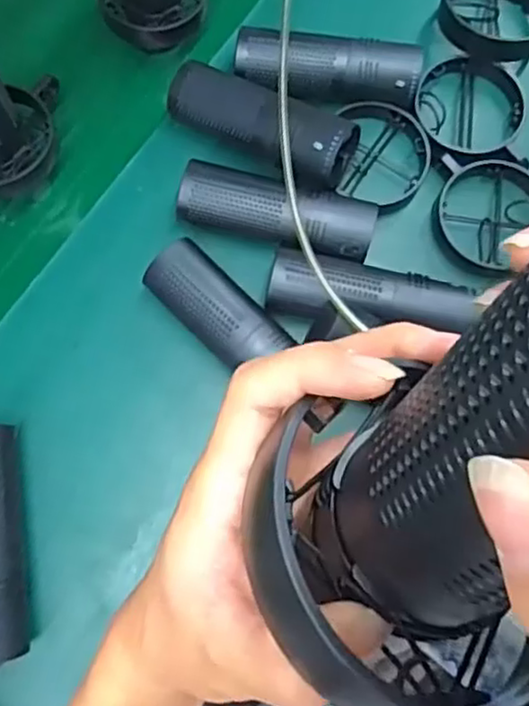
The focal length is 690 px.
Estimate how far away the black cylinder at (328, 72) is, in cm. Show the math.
Endpoints: (233, 58), (421, 77)
Actual span ≈ 16.7 cm
Span in pixels = √((421 - 233)² + (77 - 58)²) = 189 px
Depth = focal length · actual span / span in pixels = 690 · 16.7 / 189 = 61.0 cm
